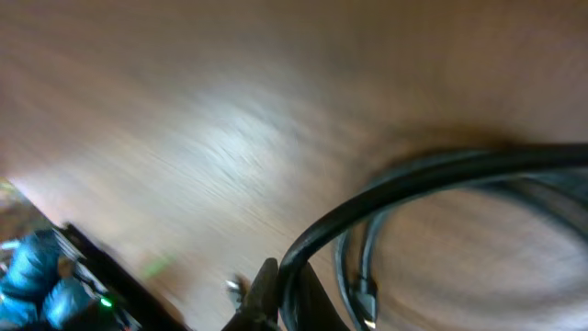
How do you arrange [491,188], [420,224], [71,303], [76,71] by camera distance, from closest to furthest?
[491,188] → [420,224] → [76,71] → [71,303]

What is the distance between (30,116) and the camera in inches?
15.65

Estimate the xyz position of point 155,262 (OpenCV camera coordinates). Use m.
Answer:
(-0.149, 0.108, 0.327)

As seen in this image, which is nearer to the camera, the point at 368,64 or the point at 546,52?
the point at 546,52

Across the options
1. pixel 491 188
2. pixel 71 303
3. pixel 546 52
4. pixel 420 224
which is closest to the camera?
pixel 546 52

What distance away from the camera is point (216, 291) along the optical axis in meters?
0.27

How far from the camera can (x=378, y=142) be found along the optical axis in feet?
0.43

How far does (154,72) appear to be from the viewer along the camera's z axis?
0.667 ft

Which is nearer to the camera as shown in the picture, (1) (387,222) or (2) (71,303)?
(1) (387,222)

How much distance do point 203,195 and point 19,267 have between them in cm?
47.3

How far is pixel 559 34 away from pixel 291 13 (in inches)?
3.72

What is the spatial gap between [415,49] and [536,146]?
5.2 cm

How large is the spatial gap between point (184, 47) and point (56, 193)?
1.442 feet

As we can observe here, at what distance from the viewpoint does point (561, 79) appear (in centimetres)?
9.0

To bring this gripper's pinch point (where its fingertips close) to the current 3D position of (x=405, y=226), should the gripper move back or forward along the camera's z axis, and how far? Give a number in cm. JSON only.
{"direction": "forward", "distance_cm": 4.2}

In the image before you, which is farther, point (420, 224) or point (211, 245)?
point (211, 245)

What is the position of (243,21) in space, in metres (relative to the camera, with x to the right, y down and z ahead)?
(-0.024, -0.071, 0.148)

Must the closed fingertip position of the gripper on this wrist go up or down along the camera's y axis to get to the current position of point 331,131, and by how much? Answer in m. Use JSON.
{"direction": "up", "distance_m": 0.051}

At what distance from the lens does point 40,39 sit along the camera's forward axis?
11.40 inches

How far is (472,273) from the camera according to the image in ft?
0.41

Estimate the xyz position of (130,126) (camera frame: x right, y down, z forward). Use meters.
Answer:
(-0.135, -0.032, 0.250)

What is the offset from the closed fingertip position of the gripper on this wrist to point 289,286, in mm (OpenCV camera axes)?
(0, -1, -12)

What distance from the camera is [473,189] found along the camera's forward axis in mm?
114

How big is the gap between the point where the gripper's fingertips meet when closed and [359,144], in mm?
68

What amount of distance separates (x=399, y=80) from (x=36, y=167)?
58.6 centimetres

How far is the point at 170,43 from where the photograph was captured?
18.4 cm

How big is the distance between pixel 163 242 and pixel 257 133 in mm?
192
